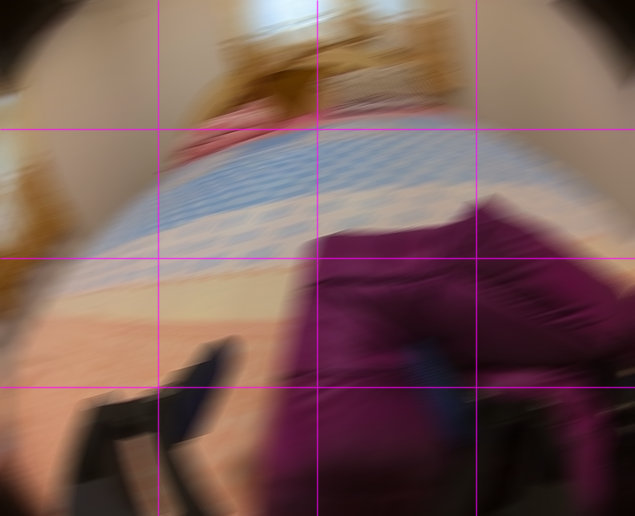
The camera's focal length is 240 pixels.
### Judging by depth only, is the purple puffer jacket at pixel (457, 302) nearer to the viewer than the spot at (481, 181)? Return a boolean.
true

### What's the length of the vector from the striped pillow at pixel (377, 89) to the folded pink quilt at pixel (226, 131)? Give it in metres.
0.836 m

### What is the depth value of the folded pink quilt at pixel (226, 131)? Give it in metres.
1.047 m

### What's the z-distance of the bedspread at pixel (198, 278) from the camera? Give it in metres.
0.271 m

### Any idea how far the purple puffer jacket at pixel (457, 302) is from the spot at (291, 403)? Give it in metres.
0.083 m

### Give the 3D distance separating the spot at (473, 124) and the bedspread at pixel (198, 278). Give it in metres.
1.039 m

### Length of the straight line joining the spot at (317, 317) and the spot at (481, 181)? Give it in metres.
0.359 m

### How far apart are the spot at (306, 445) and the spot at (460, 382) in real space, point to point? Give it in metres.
0.063 m

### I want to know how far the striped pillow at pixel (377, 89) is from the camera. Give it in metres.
1.023 m

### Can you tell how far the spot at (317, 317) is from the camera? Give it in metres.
0.116 m

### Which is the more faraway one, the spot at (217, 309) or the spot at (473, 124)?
the spot at (473, 124)

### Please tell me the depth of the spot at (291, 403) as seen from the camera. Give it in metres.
0.096 m

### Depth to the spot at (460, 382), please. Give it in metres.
0.070 m

